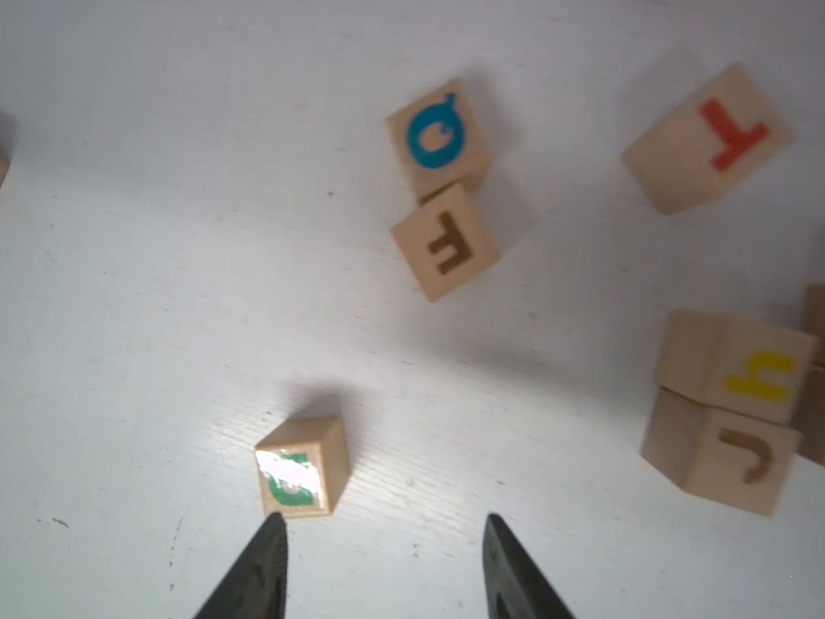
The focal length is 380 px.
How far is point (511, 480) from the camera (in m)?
0.168
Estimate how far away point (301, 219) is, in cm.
17.4
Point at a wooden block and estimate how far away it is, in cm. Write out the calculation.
Position in the image: (726, 132)
Edges: (678, 108), (737, 184)
Span in pixels = √((737 − 678)² + (184 − 108)²) = 96 px
Real span ≈ 3.0 cm
Distance = focal length × real span / span in pixels = 380 × 3.0 / 96 = 11.9 cm
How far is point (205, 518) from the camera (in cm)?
19.2
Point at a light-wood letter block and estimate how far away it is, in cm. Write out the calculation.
Position in the image: (436, 134)
Edges: (422, 98), (454, 181)
Span in pixels = √((454 − 422)² + (181 − 98)²) = 89 px
Real span ≈ 3.0 cm
Distance = focal length × real span / span in pixels = 380 × 3.0 / 89 = 12.8 cm
